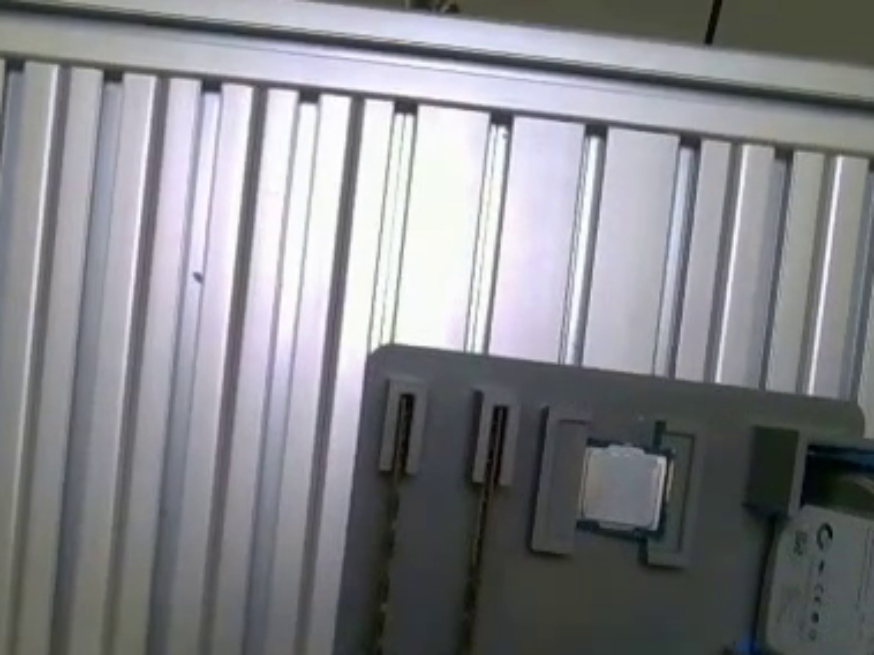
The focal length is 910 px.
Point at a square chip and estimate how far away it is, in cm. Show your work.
Position in the image: (626, 485)
Edge pixels: (619, 532), (629, 445)
Span in pixels = sqrt((629 - 619)^2 + (532 - 445)^2) = 88 px
Actual span: about 3.5 cm
Distance from the camera = focal length * actual span / span in pixels = 910 * 3.5 / 88 = 36.2 cm
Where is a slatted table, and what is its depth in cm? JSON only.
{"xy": [98, 446], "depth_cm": 37.4}
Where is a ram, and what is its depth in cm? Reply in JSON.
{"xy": [469, 584], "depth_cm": 36.9}
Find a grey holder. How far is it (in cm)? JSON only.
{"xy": [603, 630], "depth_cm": 37.5}
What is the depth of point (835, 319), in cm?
37.7
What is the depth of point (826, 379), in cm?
37.8
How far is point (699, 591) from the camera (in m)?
0.375
